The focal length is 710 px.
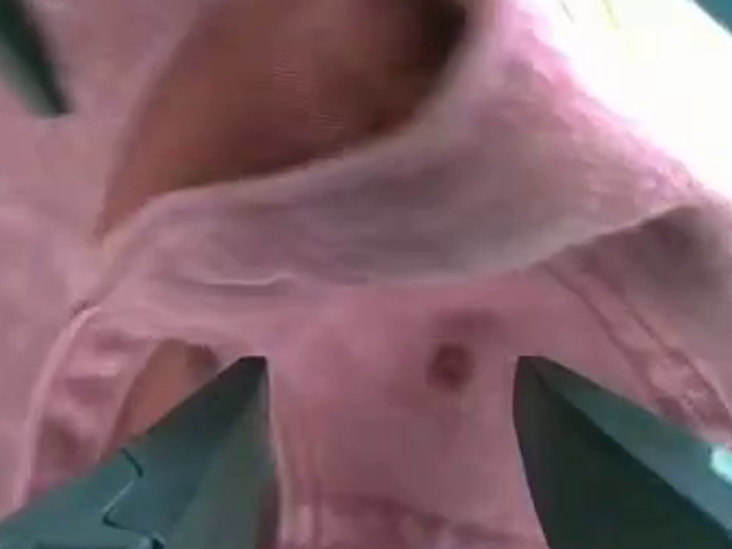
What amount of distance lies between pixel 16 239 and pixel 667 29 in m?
0.234

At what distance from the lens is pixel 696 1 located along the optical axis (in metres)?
0.257

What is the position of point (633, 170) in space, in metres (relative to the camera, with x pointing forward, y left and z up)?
(0.095, -0.035, 0.014)

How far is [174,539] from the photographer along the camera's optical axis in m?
0.061

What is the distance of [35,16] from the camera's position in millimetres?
130

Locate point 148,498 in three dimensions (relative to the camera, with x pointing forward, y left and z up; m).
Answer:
(0.063, 0.020, -0.020)

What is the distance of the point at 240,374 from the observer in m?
0.096

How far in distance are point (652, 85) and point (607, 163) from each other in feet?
0.621

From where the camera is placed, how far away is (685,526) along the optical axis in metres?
0.065

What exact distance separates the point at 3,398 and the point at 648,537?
0.476 feet

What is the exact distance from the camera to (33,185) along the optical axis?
0.518ft

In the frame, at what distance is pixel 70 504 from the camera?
0.061 m

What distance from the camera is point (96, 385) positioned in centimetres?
15.7

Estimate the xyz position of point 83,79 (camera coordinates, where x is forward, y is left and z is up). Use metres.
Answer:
(0.137, 0.056, 0.039)

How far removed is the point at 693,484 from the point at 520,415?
1.51 inches

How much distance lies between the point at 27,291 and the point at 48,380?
0.022m

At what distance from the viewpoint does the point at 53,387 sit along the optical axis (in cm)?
15.9

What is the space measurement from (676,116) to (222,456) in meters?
0.235
